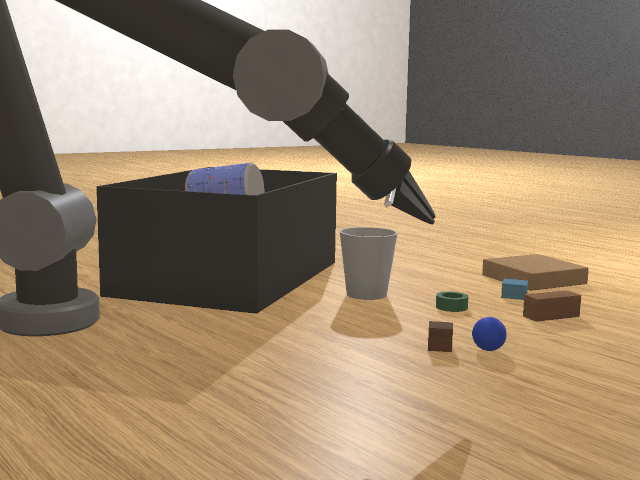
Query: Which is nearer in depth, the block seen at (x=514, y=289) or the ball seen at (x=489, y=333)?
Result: ball
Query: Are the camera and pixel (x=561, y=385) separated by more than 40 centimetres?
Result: Yes
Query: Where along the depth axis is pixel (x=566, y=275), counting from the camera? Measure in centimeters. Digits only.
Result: 130
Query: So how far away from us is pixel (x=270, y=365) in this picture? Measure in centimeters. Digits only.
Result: 89
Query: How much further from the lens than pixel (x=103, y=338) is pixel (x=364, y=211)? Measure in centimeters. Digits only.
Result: 116
